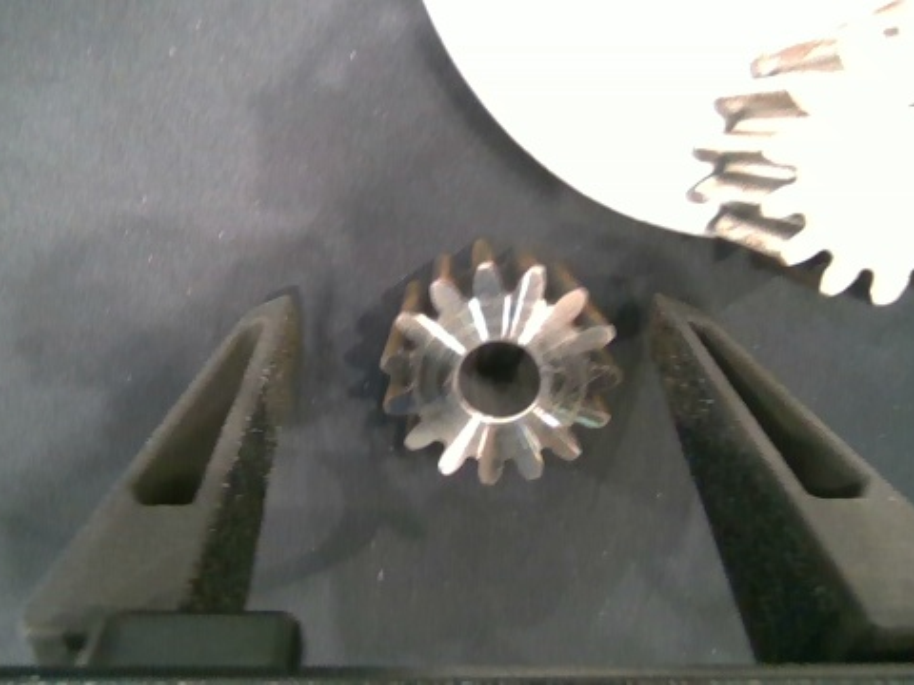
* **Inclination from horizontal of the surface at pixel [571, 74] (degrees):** 4
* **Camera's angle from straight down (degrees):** 18
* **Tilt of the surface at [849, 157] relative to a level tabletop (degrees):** 5
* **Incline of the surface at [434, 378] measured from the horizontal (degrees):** 6
